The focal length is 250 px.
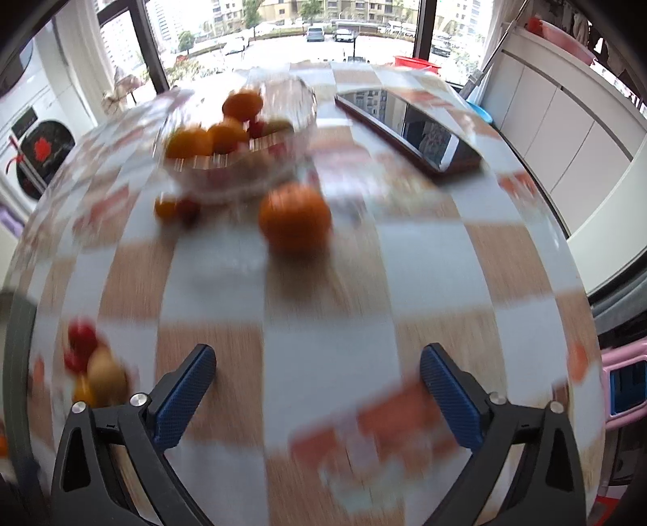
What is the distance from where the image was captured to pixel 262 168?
5.81 inches

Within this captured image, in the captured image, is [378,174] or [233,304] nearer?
[233,304]

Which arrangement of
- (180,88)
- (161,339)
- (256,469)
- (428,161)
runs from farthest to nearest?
(180,88) > (428,161) > (161,339) > (256,469)

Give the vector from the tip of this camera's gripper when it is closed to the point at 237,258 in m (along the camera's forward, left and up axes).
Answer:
(0.015, 0.049, 0.047)

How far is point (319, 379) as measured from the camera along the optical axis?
0.11 metres

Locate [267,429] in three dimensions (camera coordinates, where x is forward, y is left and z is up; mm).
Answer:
(101, 24, -73)

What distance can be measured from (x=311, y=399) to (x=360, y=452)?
3.6 cm

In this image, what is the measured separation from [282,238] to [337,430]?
101 millimetres

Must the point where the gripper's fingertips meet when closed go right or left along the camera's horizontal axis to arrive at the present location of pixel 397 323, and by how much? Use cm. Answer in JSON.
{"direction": "right", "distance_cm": 4.0}

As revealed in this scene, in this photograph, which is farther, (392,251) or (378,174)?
(378,174)

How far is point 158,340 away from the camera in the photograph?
0.12 meters

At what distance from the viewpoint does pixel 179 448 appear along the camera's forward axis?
9.4 cm

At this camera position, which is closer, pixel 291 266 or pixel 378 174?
pixel 291 266

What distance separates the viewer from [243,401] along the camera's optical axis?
0.353 feet

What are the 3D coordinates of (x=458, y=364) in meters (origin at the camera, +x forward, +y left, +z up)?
(0.111, -0.074, -0.047)

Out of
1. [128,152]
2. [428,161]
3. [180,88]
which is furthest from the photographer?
[180,88]

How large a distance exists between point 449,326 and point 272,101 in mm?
218

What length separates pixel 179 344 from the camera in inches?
4.76

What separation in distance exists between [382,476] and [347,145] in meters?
0.23

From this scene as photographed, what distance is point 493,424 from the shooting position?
0.05 metres

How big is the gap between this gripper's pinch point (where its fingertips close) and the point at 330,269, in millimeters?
42

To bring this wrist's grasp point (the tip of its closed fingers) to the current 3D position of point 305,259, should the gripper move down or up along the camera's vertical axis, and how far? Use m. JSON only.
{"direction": "up", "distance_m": 0.047}

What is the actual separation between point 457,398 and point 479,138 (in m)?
0.27

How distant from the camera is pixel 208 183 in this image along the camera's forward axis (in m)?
0.15

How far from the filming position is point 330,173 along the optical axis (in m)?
0.18

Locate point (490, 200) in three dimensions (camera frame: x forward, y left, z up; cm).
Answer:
(16.3, -14.3, 6.3)

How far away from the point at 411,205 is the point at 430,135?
0.316 feet
